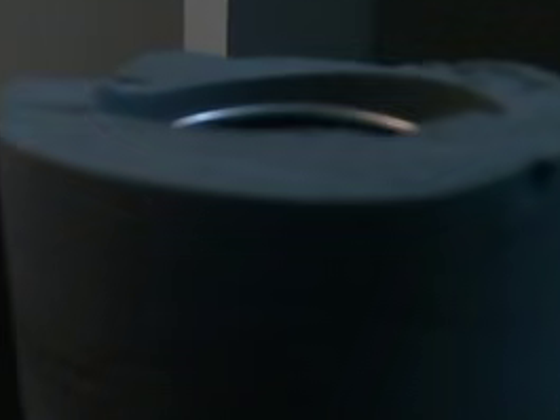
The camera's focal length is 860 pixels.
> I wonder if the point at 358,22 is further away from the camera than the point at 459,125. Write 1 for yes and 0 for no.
1
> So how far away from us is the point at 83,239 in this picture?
About 2.5 in
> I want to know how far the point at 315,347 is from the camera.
About 2.4 in
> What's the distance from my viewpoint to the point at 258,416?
About 2.5 in
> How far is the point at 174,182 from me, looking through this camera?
About 2.3 in
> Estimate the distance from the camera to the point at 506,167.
About 2.5 in
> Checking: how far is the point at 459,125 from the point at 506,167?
About 0.6 in
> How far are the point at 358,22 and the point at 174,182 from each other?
About 24.6 in
